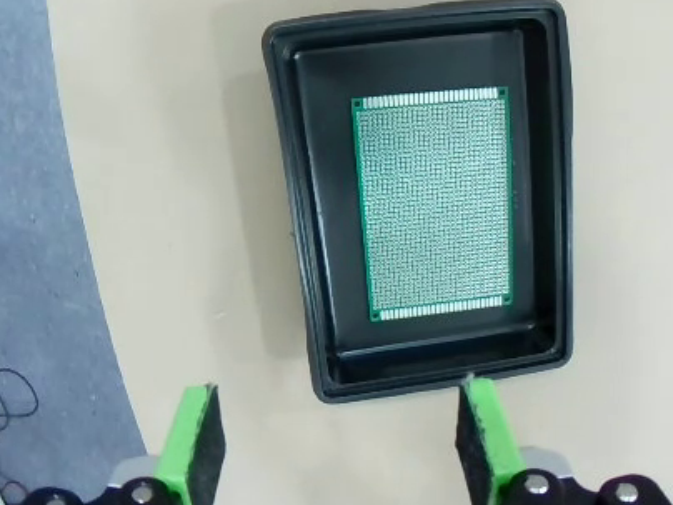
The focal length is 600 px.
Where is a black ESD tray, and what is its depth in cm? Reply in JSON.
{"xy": [330, 59], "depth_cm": 27.8}
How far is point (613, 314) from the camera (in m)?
0.331
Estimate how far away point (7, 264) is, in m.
1.197
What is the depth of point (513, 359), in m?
0.303
